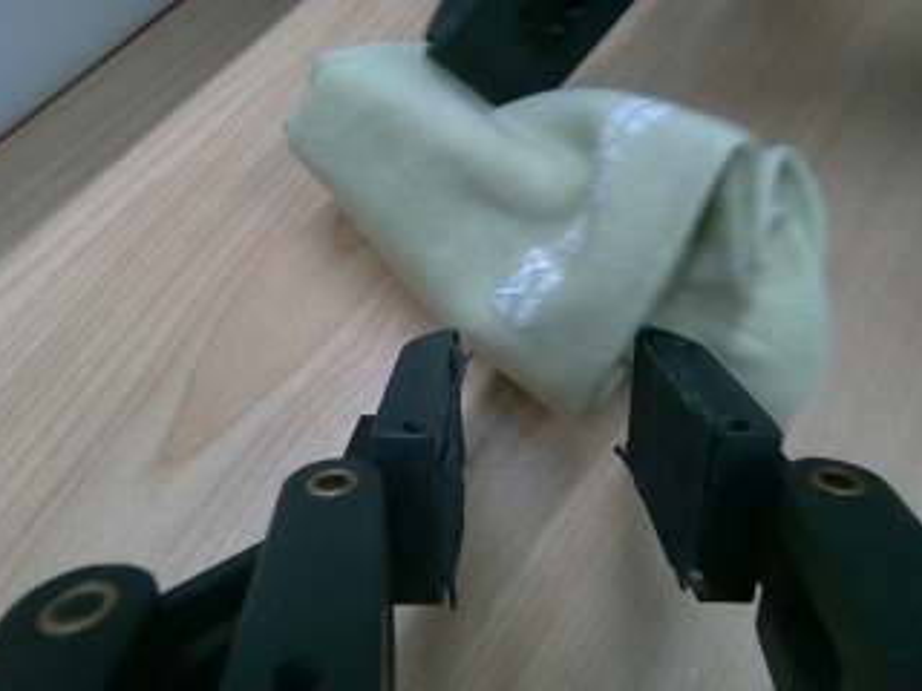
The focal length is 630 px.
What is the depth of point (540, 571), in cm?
11.6
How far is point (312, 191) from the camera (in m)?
0.146
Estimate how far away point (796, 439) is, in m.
0.127
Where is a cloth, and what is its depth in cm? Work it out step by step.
Location: (580, 214)
Endpoints: (328, 191), (828, 306)
Apparent size = √((828 - 328)² + (306 - 191)²) = 513 px
Physical size ≈ 9.6 cm
Depth = focal length · physical size / apparent size = 630 · 9.6 / 513 = 11.8 cm
